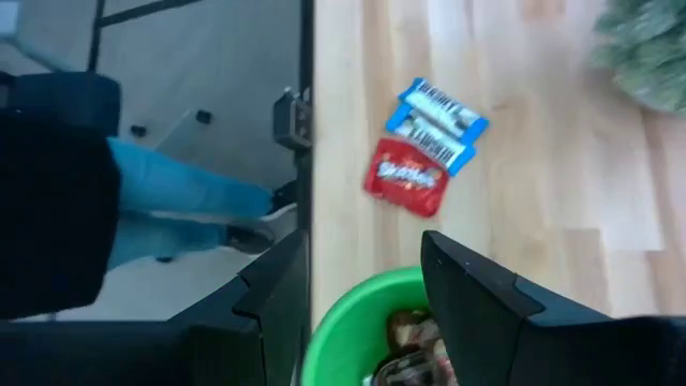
(1) With the gripper fingers opening to 0.04 metres, is the red candy at [405, 180] too wide to fit between them? Reply YES or NO.
Solution: YES
(2) Could you work out how the green bucket at [348, 346] must move to reach the red candy at [405, 180], in terms of the camera's left/right, up/down and forward/back? Answer in metres.
Solution: right: 0.061, up: 0.132, forward: 0.091
